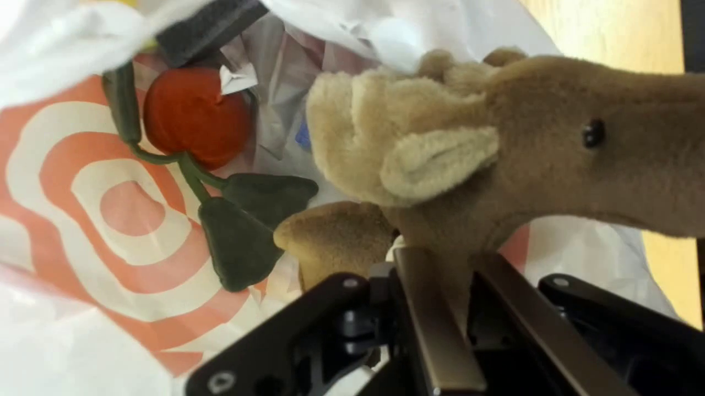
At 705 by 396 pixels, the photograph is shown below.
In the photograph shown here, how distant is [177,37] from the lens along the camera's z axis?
0.279 m

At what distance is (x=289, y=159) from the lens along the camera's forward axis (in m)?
0.326

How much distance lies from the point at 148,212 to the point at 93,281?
0.243ft

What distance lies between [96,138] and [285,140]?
0.146m

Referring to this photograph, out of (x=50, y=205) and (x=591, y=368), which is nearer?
(x=591, y=368)

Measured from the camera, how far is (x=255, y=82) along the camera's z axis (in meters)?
0.297

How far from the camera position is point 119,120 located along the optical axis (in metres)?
0.285

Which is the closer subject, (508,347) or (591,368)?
(591,368)

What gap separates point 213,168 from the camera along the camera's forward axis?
0.310 meters

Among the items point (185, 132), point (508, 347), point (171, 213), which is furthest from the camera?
point (171, 213)

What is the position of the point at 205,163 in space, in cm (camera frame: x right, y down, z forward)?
(-11.2, -2.8, 30.3)

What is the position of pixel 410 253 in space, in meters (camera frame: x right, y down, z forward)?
(0.018, 0.017, 0.131)

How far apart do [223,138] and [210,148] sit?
0.012m

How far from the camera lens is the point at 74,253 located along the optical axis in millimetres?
331

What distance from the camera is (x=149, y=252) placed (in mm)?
344

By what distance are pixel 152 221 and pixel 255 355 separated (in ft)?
0.970

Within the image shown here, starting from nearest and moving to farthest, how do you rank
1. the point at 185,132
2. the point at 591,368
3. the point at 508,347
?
the point at 591,368
the point at 508,347
the point at 185,132

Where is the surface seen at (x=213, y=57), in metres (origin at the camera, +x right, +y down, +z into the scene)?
(-0.105, -0.106, 0.300)

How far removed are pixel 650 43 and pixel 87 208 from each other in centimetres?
44.9

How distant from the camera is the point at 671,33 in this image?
0.290 m

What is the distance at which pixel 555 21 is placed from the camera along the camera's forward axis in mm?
294

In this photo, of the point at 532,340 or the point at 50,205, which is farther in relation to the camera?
the point at 50,205

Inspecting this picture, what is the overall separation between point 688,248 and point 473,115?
1.212ft
